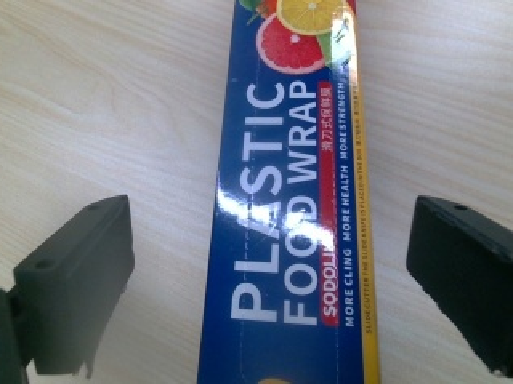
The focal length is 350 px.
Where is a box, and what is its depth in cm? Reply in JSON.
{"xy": [289, 333], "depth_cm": 9.8}
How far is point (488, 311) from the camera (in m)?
0.070
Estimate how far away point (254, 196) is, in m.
0.115
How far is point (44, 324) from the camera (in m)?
0.065
